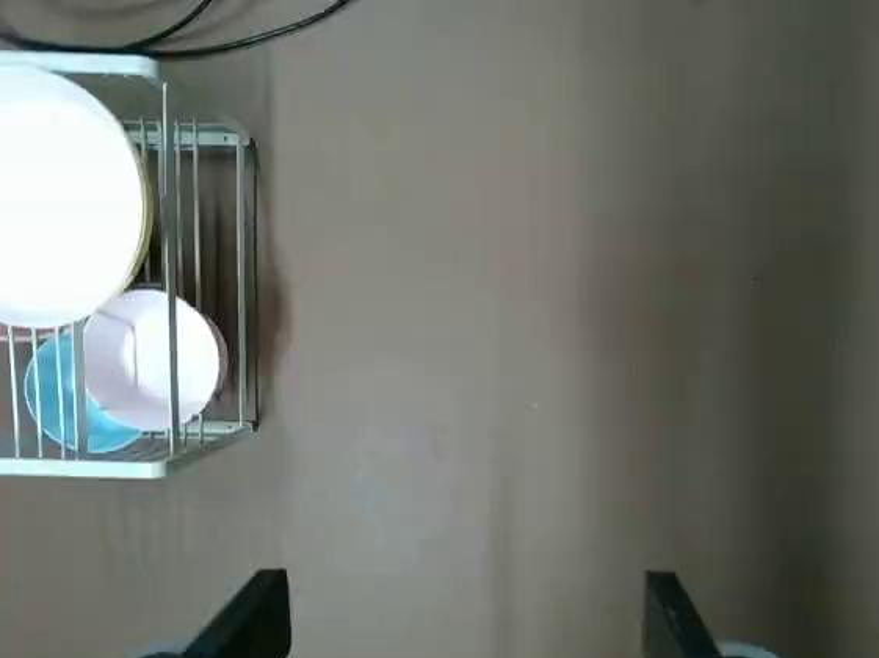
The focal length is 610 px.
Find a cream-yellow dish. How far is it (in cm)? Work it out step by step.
Position in the image: (63, 195)
Endpoints: (75, 83), (75, 321)
Size in pixels = 321 − 83 = 238 px
Physical size ≈ 17.0 cm
Distance = focal length × physical size / size in pixels = 610 × 17.0 / 238 = 43.6 cm
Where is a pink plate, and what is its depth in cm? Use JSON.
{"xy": [151, 362], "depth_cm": 54.4}
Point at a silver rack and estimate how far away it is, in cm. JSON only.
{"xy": [213, 447], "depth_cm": 56.2}
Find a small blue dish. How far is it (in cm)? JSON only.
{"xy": [50, 372], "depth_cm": 55.8}
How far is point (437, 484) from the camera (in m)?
0.64
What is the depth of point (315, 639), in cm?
64.8
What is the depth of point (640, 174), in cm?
61.5
